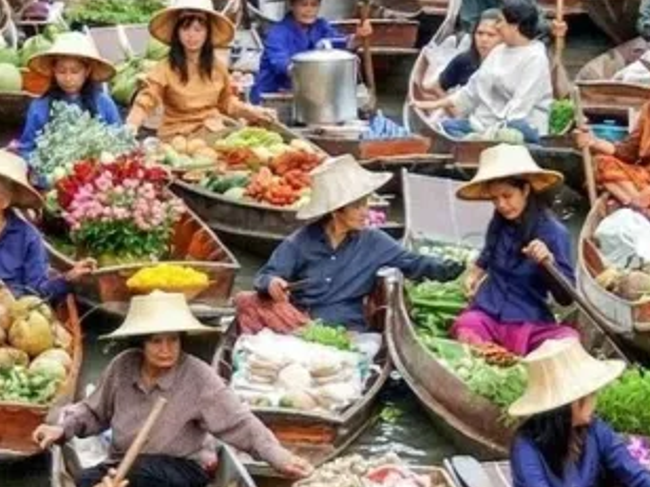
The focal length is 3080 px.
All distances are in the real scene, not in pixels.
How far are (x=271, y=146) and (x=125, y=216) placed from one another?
145cm

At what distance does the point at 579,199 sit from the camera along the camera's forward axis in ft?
48.4

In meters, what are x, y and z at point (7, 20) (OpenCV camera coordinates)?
(-1.67, -1.18, 16.18)

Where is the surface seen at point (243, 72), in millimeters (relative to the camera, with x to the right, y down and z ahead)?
(-418, -879, 15845)

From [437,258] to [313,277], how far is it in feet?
2.30

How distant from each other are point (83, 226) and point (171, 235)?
416 mm

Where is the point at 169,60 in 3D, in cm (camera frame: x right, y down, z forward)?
(-72, -86, 1436)

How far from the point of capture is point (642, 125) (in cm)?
1370

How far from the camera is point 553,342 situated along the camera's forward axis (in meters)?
10.1

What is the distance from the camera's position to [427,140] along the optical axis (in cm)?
1456

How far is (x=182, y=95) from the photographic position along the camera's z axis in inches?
562

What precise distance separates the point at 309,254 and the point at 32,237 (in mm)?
1102

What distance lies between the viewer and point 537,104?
1460 centimetres

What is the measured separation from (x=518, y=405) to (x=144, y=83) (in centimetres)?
469

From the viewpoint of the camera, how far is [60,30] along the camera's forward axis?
52.1 ft

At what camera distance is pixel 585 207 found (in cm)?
1467

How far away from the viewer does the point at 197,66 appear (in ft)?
47.0

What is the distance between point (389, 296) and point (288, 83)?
330cm
